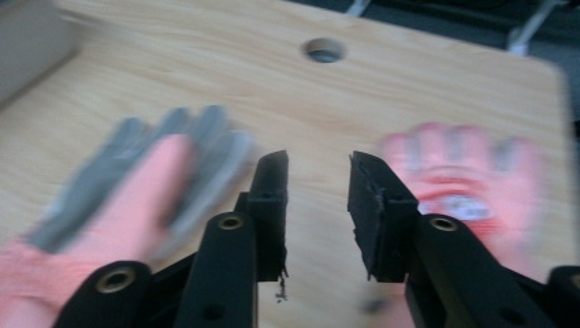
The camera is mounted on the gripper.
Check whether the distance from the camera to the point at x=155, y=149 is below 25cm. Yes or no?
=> yes
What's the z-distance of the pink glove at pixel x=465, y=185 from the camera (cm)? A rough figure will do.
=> ~19cm
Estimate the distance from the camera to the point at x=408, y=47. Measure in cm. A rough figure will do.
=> ~35cm
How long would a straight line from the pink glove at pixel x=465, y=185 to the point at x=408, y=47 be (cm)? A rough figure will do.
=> ~22cm
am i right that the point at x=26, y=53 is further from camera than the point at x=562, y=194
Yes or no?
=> yes
